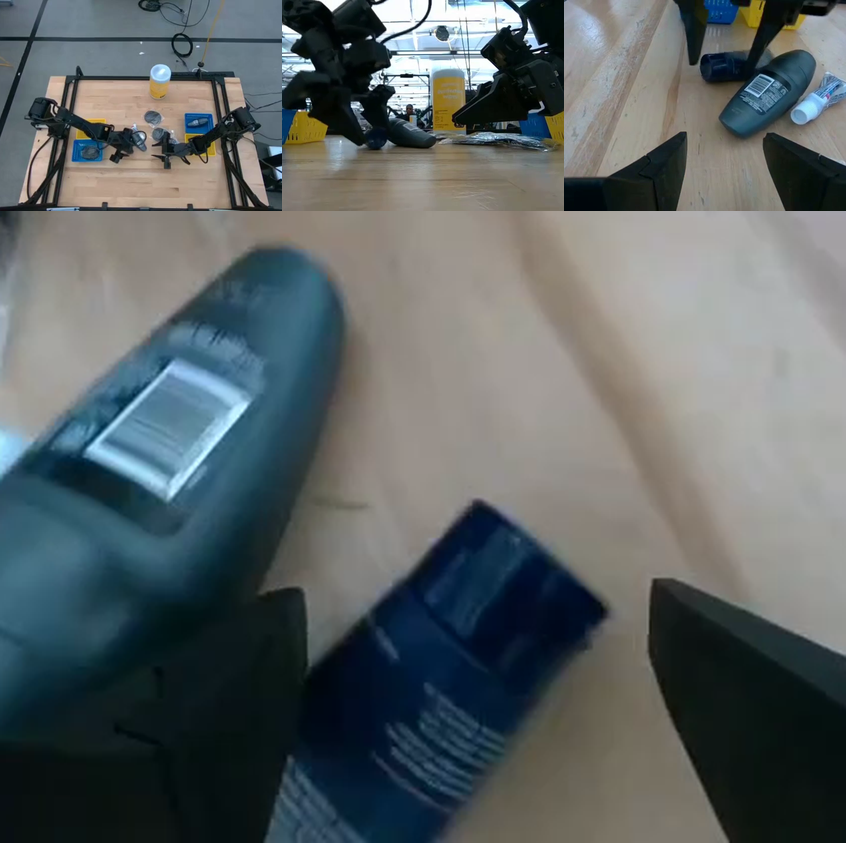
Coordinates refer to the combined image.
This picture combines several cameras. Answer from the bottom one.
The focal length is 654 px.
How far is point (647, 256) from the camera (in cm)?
13.6
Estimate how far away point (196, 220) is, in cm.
15.1
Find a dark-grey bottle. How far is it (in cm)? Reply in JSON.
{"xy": [129, 524], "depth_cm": 9.5}
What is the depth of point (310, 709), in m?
0.099
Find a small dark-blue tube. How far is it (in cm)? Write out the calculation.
Location: (458, 651)
Edge pixels: (339, 643), (497, 763)
Size in the image = sqrt((497 - 339)**2 + (763 - 643)**2) = 198 px
Actual size ~ 3.0 cm
Depth = focal length * actual size / size in the image = 654 * 3.0 / 198 = 9.9 cm
